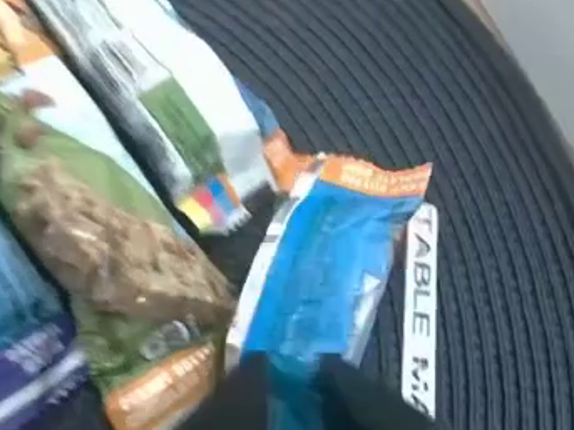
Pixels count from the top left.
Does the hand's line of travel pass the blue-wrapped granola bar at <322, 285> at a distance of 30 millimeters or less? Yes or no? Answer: yes
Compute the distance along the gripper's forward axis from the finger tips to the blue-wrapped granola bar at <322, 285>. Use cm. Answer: about 0.9 centimeters
